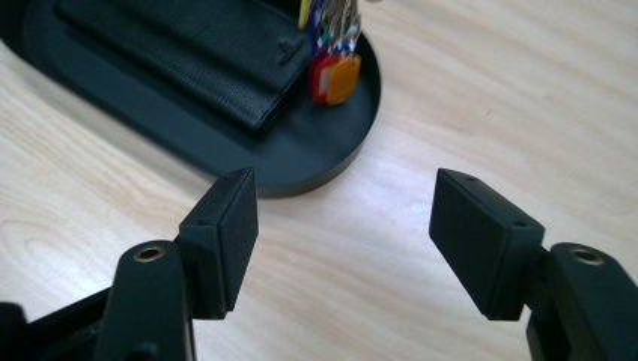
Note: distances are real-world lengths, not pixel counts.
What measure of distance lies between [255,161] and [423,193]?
0.392 feet

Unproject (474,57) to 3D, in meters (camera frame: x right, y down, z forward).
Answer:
(0.129, -0.101, 0.268)

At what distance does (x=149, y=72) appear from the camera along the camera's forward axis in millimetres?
231

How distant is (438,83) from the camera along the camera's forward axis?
0.258m

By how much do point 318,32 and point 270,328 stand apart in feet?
0.597

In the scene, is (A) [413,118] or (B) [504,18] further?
(B) [504,18]

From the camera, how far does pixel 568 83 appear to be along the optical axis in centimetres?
26.5

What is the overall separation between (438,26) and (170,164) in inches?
9.55

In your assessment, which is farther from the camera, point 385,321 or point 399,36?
point 399,36

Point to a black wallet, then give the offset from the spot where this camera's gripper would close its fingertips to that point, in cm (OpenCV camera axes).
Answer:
[187,51], offset (-10.1, -9.7, 11.6)

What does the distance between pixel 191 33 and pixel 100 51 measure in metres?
0.077

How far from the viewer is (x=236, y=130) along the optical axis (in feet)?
0.764

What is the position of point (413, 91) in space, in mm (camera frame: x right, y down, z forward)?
(74, -70, 255)

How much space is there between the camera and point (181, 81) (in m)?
0.224

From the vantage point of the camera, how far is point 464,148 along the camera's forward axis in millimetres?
242

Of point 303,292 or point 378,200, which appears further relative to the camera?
point 378,200

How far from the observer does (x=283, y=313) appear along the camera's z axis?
0.654 feet

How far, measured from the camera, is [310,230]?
0.709ft
